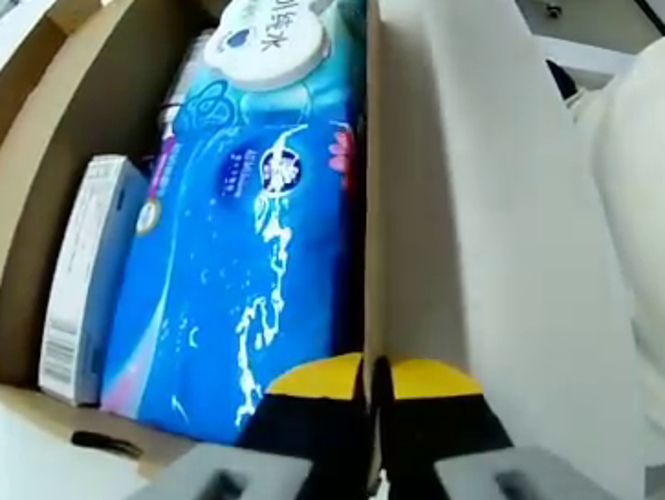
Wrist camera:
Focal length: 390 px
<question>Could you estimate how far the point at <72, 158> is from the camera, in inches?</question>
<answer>6.2 inches</answer>
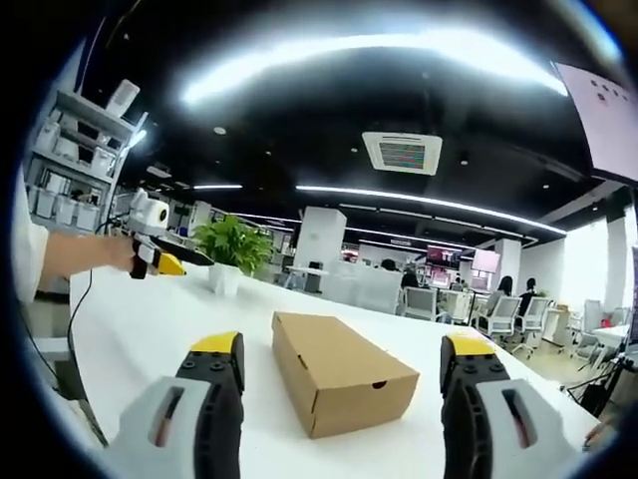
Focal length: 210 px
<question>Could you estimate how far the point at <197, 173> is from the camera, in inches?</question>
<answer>164.9 inches</answer>
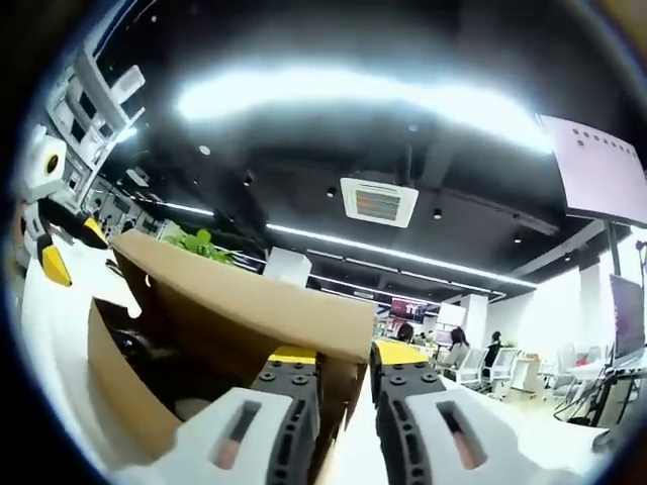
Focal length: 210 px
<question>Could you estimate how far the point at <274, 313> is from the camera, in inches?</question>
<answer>3.8 inches</answer>
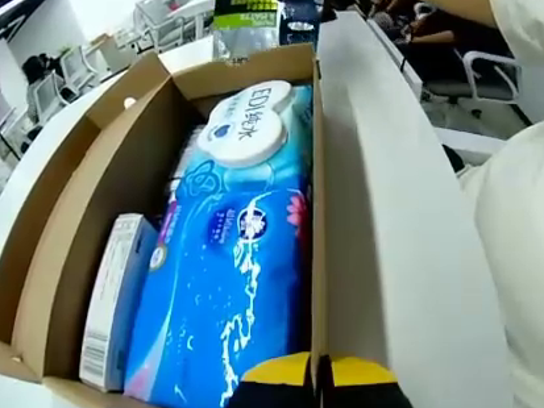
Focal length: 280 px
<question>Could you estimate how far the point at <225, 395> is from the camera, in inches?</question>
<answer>4.0 inches</answer>
